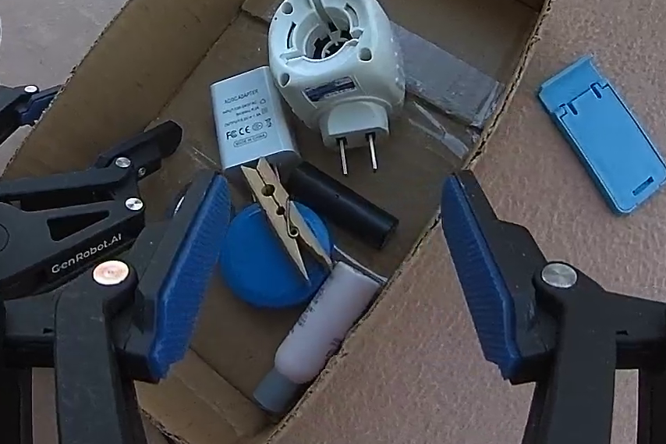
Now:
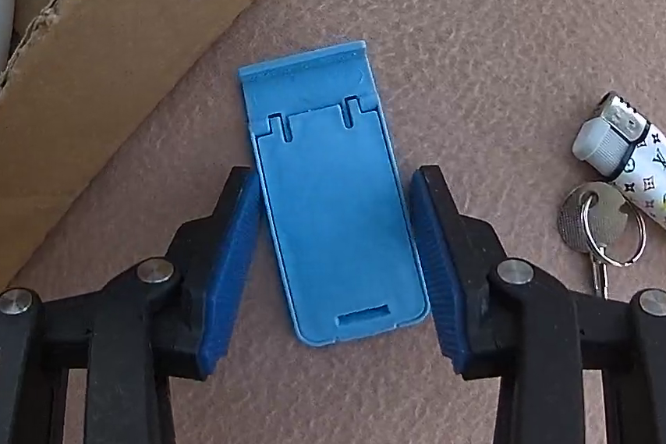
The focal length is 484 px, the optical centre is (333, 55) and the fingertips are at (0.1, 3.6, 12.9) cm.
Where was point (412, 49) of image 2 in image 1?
[619, 55]
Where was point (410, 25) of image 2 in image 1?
[614, 43]
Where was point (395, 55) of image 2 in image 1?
[612, 60]
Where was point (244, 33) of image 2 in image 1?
[535, 63]
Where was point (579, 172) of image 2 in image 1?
out of view
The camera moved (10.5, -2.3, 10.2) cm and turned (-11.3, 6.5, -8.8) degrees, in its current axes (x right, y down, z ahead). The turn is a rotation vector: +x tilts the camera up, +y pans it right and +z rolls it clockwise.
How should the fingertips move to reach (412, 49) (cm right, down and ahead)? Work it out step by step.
Same point in image 1: (619, 55)
Lens distortion: too large to triangulate
Estimated depth: about 13.6 cm
Right of the camera = (x - centre x) * depth / focal length = (412 - 333) * 13.6 / 484 = 2.2 cm
Down from the camera = (y - centre y) * depth / focal length = (49 - 55) * 13.6 / 484 = -0.2 cm
From the fingertips = (right, down, depth) - fingertips = (2.2, -0.2, 13.6) - (0.1, 3.6, 12.9) = (2.1, -3.8, 0.7) cm
Would closing now pinch that exact spot? no
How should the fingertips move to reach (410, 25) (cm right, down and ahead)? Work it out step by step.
Same point in image 1: (614, 43)
Lens distortion: too large to triangulate
Estimated depth: about 13.9 cm
Right of the camera = (x - centre x) * depth / focal length = (410 - 333) * 13.9 / 484 = 2.2 cm
Down from the camera = (y - centre y) * depth / focal length = (25 - 55) * 13.9 / 484 = -0.9 cm
From the fingertips = (right, down, depth) - fingertips = (2.2, -0.9, 13.9) - (0.1, 3.6, 12.9) = (2.1, -4.5, 1.0) cm
Would closing now pinch that exact spot? no
